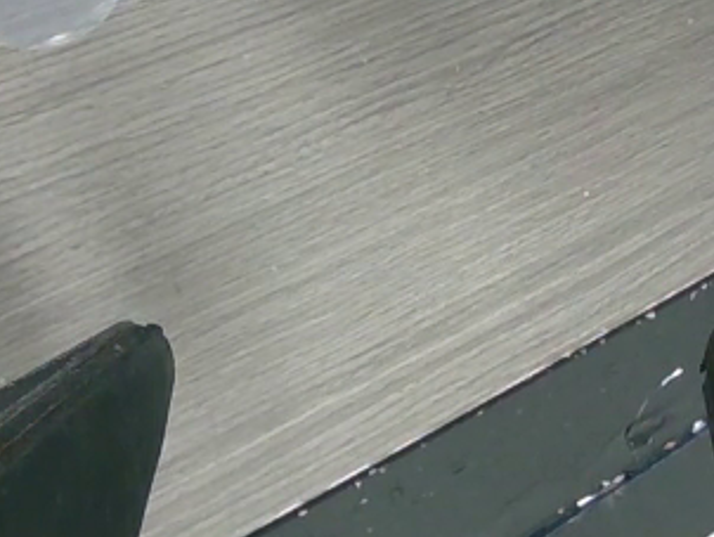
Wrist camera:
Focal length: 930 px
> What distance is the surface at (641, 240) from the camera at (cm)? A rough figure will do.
39 cm
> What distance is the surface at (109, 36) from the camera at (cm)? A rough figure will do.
31 cm
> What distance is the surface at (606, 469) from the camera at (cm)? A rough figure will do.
39 cm
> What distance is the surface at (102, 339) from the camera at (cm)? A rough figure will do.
14 cm
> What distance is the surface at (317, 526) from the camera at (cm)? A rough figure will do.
35 cm
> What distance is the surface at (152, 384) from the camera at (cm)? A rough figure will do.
14 cm
